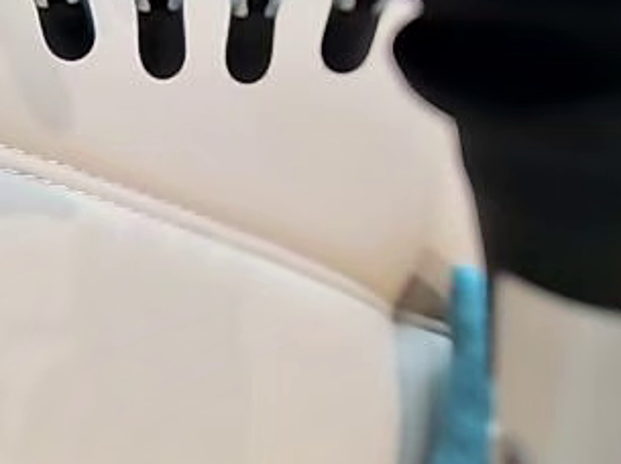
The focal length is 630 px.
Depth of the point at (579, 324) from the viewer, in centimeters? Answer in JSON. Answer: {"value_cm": 6.9}
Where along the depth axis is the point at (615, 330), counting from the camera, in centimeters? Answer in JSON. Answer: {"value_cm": 6.8}
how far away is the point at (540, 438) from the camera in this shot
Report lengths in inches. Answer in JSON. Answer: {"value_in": 3.2}
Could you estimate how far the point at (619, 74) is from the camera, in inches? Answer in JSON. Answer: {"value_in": 2.1}
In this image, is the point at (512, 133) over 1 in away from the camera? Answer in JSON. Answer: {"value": true}
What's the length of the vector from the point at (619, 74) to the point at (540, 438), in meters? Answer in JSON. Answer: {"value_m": 0.045}
